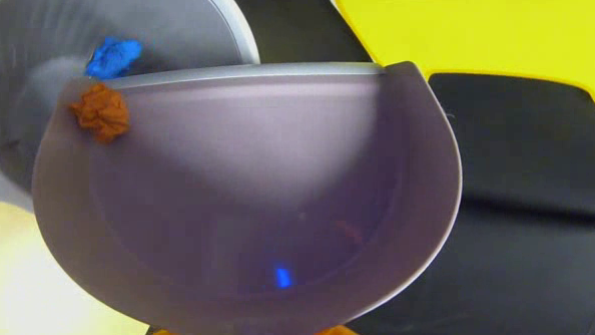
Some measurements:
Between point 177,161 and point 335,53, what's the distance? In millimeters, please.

My estimate is 264 millimeters.

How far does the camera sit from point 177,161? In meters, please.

The camera is 0.171 meters from point 177,161.

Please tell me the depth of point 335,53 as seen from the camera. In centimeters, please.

35.7 centimeters, roughly.

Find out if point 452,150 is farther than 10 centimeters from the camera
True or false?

true

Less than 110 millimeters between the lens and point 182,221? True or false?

false

